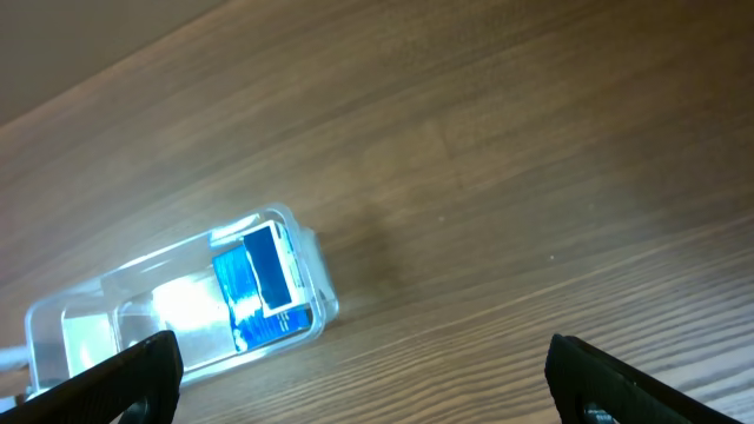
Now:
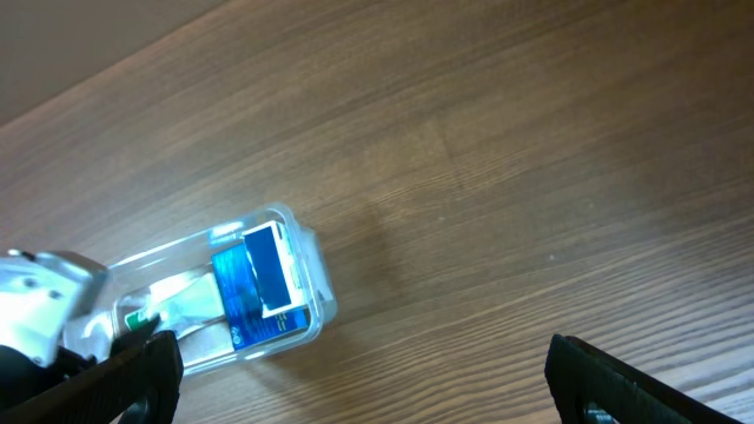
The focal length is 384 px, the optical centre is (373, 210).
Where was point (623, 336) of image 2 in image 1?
[624, 335]
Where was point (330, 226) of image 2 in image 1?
[330, 226]
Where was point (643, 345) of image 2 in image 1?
[644, 345]
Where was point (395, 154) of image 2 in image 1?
[395, 155]
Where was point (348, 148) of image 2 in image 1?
[348, 149]
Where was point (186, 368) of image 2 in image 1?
[189, 371]
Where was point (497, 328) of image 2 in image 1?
[498, 328]
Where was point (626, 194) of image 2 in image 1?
[626, 194]
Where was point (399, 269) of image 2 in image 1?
[400, 269]
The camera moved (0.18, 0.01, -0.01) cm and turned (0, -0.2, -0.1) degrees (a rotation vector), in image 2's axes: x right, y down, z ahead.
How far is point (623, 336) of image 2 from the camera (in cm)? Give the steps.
In image 1: (624, 335)
Lens distortion: small
Without the rotation = (624, 335) rotated by (0, 0.2, 0.1) degrees = (626, 336)
Disparity in x = 626 - 623 = 3 px, too small to triangulate
Depth: about 37.0 cm
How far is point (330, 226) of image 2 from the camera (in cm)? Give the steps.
In image 1: (330, 226)
Lens distortion: small
Without the rotation = (330, 226) rotated by (0, 0.2, 0.1) degrees = (331, 226)
Disparity in x = 331 - 330 = 1 px, too small to triangulate
Depth: about 45.0 cm
